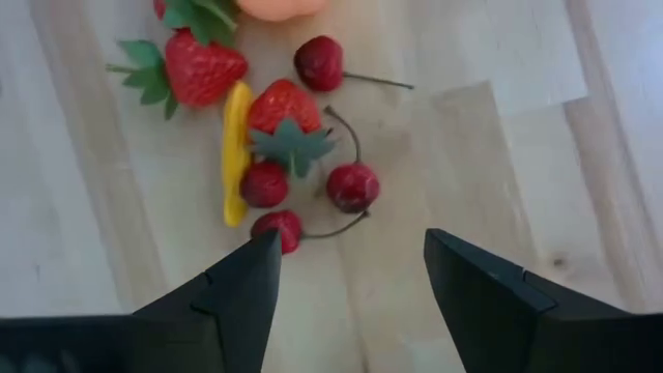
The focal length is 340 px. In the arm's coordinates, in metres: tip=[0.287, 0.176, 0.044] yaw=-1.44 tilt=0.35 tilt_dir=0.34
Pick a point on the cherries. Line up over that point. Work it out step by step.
Cherries: pixel (352, 189)
Where the gripper would land: (361, 221)
Error right in the picture ≈ -0.004 m
Error up in the picture ≈ 0.017 m
Picture right, in the arm's axes = (cos(yaw), sin(yaw)) = (cos(-1.44), sin(-1.44)) = (0.130, -0.991)
Picture up, in the arm's axes = (-sin(yaw), cos(yaw)) = (0.991, 0.130)
Move = error right × picture right + error up × picture up = -0.004 × (0.130, -0.991) + 0.017 × (0.991, 0.130) = (0.016, 0.006) m
Goal = tip + move = (0.287, 0.176) + (0.016, 0.006) = (0.303, 0.182) m
Length of the move = √(0.016² + 0.006²) = 0.017 m
Lined up already (within 0.02 m)? 0.017 < 0.02, so yes
